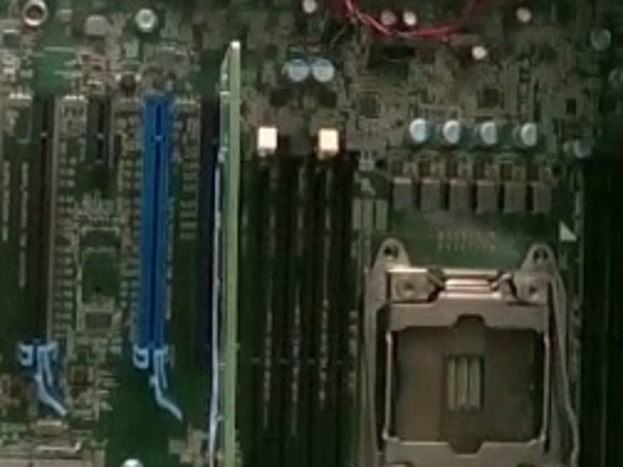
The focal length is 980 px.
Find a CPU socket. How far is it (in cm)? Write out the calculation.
Location: (468, 418)
Edges: (364, 378), (567, 382)
Size in the image = √((567 - 364)² + (382 - 378)²) = 203 px
Real size ≈ 7.6 cm
Depth = focal length × real size / size in the image = 980 × 7.6 / 203 = 36.7 cm
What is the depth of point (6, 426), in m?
0.355
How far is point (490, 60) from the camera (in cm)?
36.4
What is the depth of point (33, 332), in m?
0.355
